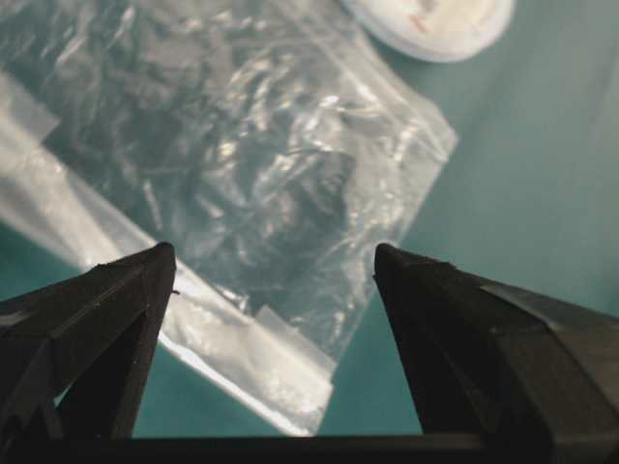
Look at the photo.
How far does point (603, 200) lie from the point of view of this shot? Tell me briefly. The camera is 45.9 cm from point (603, 200).
Is the bag at pixel (222, 165) or point (607, 139) the nearer one? Tell me briefly. The bag at pixel (222, 165) is the nearer one.
depth from camera for point (475, 173)
Tell me briefly. 39.0 cm or so.
In three-dimensional space, how far apart are point (290, 286) and the bag at pixel (222, 165)? Tell me briefly. About 6.7 cm apart.
